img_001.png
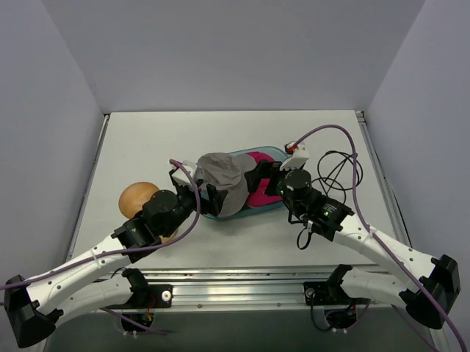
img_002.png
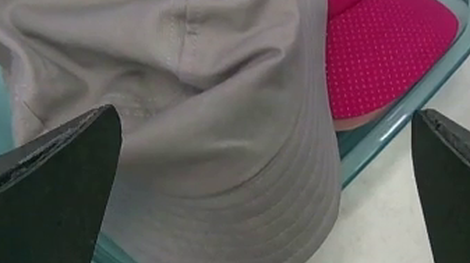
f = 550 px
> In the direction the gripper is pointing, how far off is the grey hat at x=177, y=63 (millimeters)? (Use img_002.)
75
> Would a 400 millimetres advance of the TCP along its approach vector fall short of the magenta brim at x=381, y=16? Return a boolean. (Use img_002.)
False
